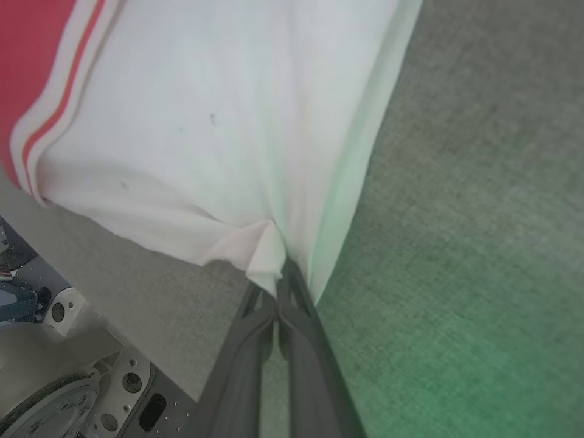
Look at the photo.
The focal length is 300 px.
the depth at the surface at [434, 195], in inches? Its depth is about 3 inches.
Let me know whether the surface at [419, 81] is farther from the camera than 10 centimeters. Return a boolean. false
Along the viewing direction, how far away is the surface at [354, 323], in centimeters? Roughly 9 centimeters from the viewpoint.
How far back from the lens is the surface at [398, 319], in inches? It's 3 inches away.
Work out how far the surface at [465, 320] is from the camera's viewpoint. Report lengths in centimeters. Depth: 8 centimeters.
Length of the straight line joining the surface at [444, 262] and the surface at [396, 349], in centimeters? Around 3 centimeters, point to point.
